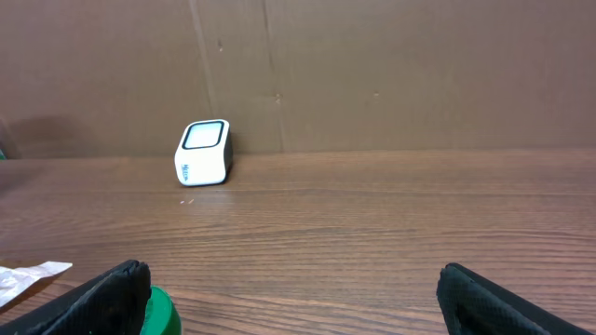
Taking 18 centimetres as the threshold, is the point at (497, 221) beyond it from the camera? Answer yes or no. yes
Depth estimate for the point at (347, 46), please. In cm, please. 53.9 centimetres
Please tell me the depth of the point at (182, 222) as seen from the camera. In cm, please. 45.4 centimetres
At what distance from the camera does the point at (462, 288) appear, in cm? 8.2 centimetres
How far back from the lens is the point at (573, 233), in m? 0.351 metres
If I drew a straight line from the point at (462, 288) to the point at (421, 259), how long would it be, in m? 0.284 metres
